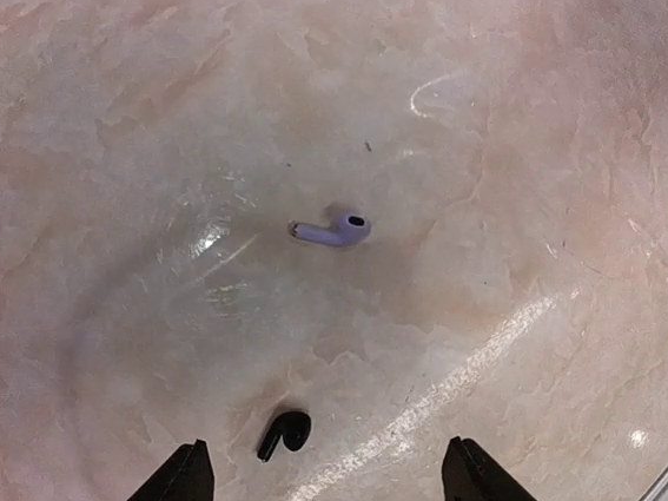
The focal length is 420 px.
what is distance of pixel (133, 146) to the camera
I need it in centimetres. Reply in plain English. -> Pixel (133, 146) sits 17 centimetres from the camera.
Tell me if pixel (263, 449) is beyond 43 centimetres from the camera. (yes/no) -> no
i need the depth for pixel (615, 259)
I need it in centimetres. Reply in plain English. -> Pixel (615, 259) sits 20 centimetres from the camera.
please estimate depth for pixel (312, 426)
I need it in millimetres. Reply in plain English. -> The depth of pixel (312, 426) is 178 millimetres.
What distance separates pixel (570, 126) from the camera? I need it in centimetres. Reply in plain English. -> The range from the camera to pixel (570, 126) is 20 centimetres.
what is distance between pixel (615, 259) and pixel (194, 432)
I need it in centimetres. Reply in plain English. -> The real-world distance between pixel (615, 259) and pixel (194, 432) is approximately 24 centimetres.
